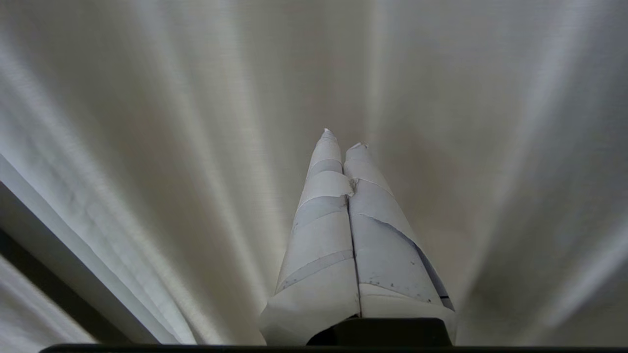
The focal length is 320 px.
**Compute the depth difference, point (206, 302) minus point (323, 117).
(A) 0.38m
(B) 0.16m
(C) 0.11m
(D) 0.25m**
(D)

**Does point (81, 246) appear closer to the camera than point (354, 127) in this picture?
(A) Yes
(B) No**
(B)

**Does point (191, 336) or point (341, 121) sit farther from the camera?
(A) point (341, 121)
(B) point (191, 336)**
(B)

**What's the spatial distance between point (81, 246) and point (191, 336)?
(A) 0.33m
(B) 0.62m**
(A)

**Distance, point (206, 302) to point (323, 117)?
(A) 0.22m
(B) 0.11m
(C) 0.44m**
(C)

